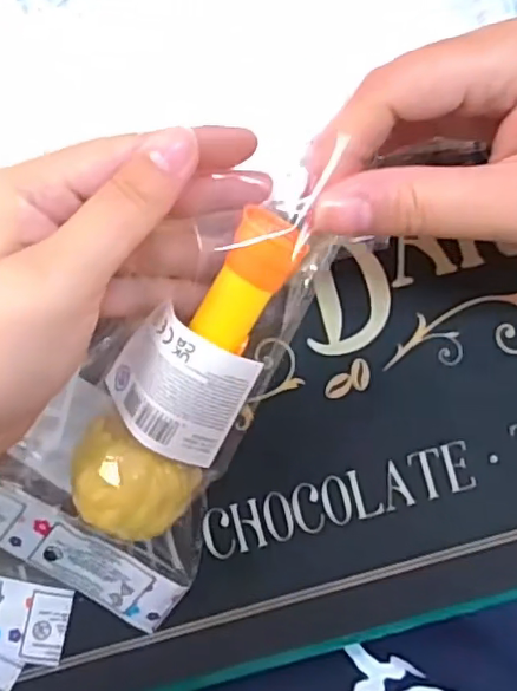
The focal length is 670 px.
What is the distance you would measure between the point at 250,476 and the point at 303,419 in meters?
0.03

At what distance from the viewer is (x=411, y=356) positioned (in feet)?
0.93

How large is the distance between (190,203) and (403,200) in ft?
0.23

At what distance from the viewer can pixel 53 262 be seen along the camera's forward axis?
182mm

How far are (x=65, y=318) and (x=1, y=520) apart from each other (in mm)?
108

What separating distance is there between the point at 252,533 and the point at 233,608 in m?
0.03

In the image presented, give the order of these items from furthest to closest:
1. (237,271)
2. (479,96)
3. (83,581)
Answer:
(83,581), (237,271), (479,96)

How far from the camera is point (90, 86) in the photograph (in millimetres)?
246

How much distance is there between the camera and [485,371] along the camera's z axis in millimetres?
286

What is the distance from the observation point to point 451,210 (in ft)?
0.64

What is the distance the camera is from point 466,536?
291mm

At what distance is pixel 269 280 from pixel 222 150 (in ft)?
0.15

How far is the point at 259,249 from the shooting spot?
20.7cm

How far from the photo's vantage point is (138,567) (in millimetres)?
265

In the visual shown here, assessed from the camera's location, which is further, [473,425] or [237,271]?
[473,425]

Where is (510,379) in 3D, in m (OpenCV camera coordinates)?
(0.100, 0.012, 0.288)

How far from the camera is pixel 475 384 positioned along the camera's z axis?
285 millimetres

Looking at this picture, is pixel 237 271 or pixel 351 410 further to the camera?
pixel 351 410

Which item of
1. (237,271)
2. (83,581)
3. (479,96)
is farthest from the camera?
(83,581)

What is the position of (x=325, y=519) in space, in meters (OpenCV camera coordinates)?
(0.025, 0.067, 0.284)

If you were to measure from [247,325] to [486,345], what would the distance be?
115 mm

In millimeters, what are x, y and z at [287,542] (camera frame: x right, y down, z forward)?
(10, 76, 283)

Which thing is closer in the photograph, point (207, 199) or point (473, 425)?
point (207, 199)
